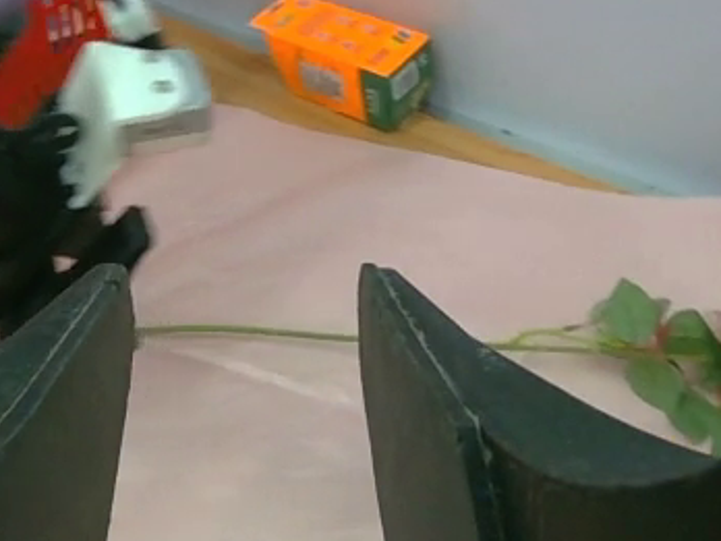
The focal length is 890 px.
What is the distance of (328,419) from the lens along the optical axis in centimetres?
61.7

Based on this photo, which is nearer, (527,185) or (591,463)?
(591,463)

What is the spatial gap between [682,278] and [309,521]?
1.081 feet

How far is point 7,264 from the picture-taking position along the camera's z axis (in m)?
0.384

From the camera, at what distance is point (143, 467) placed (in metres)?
0.592

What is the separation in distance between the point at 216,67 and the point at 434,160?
10.24 inches

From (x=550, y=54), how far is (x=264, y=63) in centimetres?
29.3

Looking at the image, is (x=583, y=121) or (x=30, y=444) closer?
(x=30, y=444)

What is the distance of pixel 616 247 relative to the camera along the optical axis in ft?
2.340

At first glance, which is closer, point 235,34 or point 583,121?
point 583,121

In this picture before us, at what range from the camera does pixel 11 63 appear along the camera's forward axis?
0.662 metres

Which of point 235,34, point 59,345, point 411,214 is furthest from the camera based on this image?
point 235,34

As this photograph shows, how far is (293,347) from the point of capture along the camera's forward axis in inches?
25.87

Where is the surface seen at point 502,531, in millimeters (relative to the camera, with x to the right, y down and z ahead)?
(11, 20, 72)

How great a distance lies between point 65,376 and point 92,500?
25 mm

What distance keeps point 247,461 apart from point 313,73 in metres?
0.380

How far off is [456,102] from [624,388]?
0.327 meters

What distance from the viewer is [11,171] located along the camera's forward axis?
366 millimetres

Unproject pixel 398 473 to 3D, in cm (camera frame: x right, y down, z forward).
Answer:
(0.5, 2.6, 12.1)

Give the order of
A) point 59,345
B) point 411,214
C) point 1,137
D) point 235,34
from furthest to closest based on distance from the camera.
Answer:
point 235,34 > point 411,214 > point 1,137 > point 59,345

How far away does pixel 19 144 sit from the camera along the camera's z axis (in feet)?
1.231

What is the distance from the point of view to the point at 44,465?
0.089 meters

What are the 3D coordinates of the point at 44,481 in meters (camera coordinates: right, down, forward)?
(-0.032, 0.021, 0.089)
